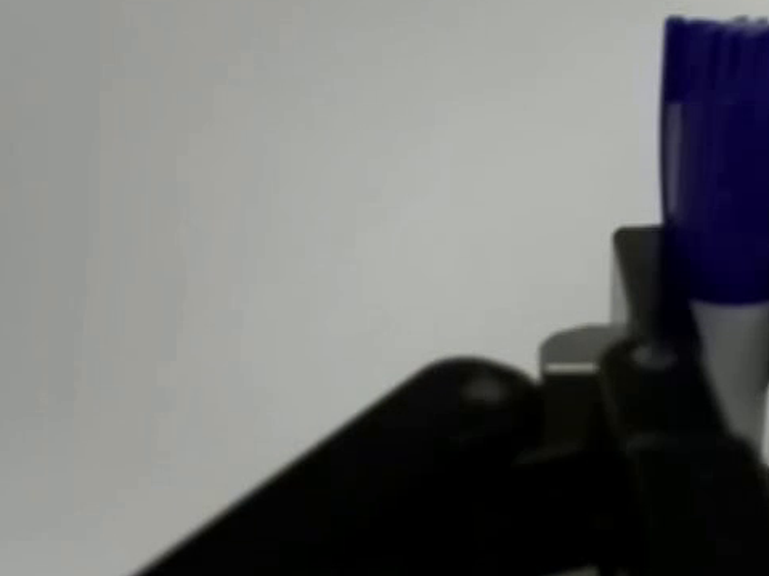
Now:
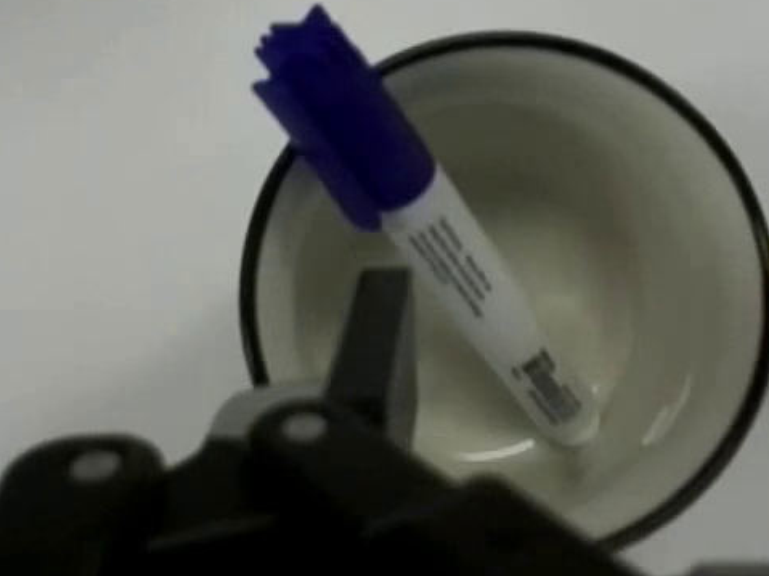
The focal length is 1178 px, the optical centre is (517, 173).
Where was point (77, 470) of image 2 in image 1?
on the gripper
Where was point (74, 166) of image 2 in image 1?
out of view
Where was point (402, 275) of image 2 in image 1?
on the gripper
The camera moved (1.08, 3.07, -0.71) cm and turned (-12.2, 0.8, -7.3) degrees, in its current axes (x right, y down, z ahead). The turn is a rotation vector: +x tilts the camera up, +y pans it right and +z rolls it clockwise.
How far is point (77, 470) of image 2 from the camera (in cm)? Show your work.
Match in image 1: it moves with the camera, so can't triangulate
Depth by eye ≈ 10.6 cm
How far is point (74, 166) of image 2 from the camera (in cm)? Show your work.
Match in image 1: out of view, so can't triangulate
Depth by eye ≈ 28.4 cm
